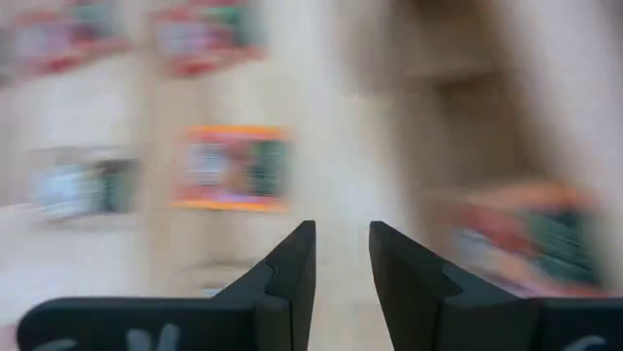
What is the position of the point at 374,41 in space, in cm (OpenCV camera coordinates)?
(5.0, -11.1, 25.7)

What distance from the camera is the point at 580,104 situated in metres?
0.233

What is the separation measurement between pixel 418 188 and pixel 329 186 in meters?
0.064

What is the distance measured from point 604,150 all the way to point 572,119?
30 mm

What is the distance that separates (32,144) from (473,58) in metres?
0.361

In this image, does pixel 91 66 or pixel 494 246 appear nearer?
pixel 494 246

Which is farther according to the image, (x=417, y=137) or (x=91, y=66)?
(x=91, y=66)

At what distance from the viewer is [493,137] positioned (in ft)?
0.735

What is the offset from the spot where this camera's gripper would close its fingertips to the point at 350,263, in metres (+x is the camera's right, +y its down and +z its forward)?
(0.016, 0.042, 0.114)

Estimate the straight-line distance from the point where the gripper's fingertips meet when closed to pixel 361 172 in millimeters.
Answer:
131

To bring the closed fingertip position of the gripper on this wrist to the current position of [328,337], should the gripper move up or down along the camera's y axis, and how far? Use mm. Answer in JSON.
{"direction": "down", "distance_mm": 90}

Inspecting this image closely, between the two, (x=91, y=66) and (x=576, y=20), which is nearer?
(x=576, y=20)

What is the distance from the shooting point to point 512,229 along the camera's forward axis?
0.565 feet

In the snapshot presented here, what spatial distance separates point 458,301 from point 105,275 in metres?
0.258

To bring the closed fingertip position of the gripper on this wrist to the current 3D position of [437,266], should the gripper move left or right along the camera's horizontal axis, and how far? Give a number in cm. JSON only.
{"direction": "right", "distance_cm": 1.8}

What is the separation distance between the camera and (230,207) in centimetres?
23.8

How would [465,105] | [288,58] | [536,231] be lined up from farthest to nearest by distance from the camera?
[288,58], [465,105], [536,231]

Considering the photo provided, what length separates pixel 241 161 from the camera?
9.62 inches

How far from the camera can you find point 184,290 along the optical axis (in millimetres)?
228

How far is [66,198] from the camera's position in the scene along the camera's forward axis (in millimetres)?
247

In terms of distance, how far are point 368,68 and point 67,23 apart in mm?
270

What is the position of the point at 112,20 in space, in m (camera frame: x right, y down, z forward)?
(-0.179, -0.140, 0.280)

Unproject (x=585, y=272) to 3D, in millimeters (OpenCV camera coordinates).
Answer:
(138, 48, 159)

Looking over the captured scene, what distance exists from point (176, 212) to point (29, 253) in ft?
0.392

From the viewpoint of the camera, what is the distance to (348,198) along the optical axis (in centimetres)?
23.2

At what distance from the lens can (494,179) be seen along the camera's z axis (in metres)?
0.219

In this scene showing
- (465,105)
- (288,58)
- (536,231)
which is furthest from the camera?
(288,58)
